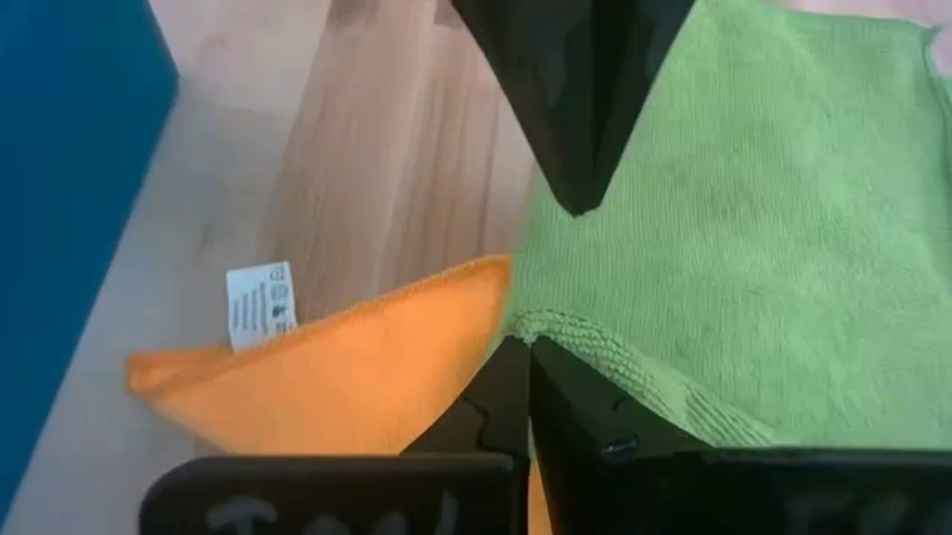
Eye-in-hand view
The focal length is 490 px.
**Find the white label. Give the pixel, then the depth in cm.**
264,303, 16 centimeters

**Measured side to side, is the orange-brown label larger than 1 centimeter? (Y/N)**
not in the image

